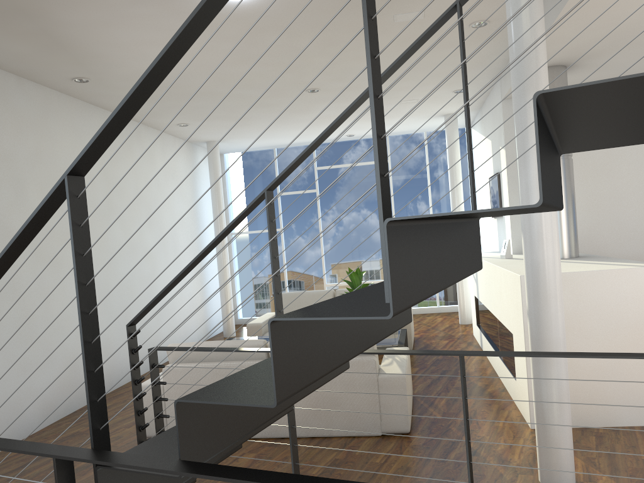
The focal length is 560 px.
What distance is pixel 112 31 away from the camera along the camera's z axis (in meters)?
3.17

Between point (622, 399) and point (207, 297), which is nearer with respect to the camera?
point (622, 399)

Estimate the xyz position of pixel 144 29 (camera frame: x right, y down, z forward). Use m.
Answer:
(-1.01, -1.30, 3.18)

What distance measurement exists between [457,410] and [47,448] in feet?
8.72

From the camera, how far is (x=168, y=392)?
3317 millimetres

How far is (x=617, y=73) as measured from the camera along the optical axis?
428cm

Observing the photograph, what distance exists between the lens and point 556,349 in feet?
7.64

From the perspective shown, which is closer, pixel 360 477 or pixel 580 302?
pixel 360 477

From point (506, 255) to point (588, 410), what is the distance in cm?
167

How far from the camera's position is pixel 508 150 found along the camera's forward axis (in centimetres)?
488

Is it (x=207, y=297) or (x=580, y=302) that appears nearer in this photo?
(x=580, y=302)

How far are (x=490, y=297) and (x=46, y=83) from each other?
3.63m

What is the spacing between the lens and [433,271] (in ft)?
3.96

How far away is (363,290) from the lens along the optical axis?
4.65 feet

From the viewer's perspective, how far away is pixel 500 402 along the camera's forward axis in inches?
139

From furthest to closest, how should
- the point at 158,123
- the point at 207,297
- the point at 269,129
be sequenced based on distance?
the point at 207,297 → the point at 269,129 → the point at 158,123

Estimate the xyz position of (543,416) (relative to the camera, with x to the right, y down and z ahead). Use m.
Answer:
(0.94, 0.68, 2.37)

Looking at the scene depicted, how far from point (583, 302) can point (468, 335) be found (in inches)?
111

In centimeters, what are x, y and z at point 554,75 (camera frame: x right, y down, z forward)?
(163, -127, 390)

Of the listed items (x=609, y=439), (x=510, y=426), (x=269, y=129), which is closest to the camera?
(x=609, y=439)

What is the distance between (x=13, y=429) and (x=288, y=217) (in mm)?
4766

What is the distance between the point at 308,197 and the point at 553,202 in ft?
21.7

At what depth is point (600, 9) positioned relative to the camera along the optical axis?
2.90 m
